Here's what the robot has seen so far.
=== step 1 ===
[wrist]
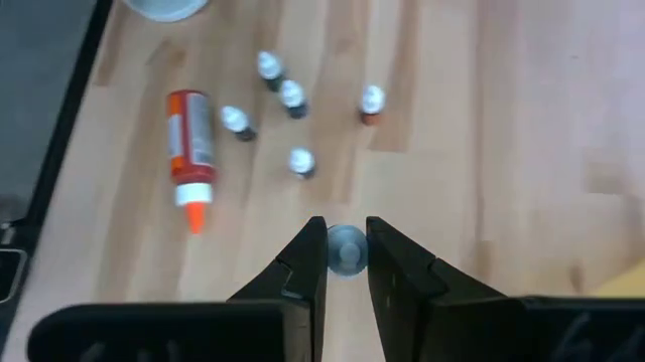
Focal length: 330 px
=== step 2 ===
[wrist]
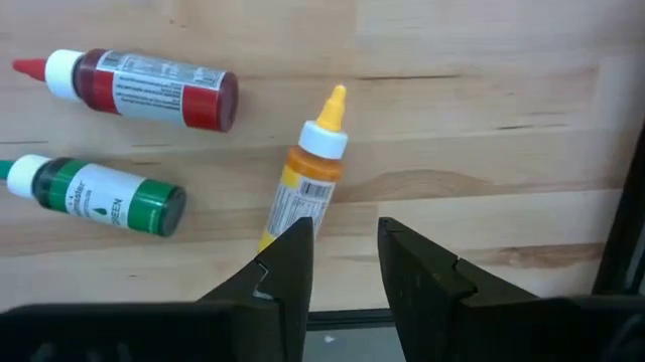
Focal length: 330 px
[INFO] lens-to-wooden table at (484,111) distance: 20.6 centimeters
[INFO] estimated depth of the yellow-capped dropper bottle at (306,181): 18.8 centimeters
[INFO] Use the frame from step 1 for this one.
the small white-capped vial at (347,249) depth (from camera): 9.6 centimeters
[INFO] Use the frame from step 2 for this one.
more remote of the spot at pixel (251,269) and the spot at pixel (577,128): the spot at pixel (577,128)
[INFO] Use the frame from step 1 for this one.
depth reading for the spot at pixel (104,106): 31.8 centimeters
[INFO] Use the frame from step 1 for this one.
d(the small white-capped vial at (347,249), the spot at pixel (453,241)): 18.8 centimeters
